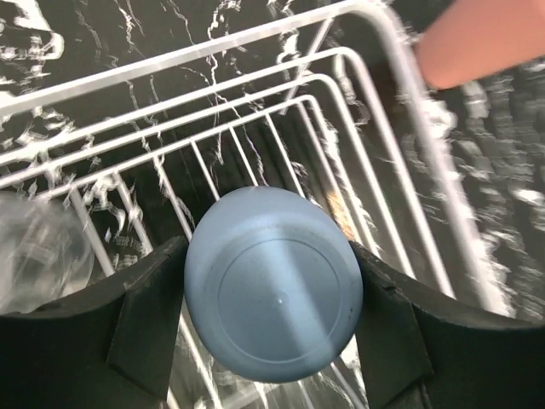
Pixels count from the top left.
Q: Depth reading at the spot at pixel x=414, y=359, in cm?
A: 8.1 centimetres.
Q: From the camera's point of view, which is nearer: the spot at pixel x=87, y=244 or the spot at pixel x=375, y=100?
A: The spot at pixel x=87, y=244.
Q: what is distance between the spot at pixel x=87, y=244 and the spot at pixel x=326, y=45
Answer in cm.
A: 26.1 centimetres.
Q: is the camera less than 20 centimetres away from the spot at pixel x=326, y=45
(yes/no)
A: No.
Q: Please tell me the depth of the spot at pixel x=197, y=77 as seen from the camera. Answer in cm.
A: 26.8 centimetres.
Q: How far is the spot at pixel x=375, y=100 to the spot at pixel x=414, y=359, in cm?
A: 27.7 centimetres.
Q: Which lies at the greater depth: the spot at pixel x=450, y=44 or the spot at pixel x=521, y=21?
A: The spot at pixel x=450, y=44.
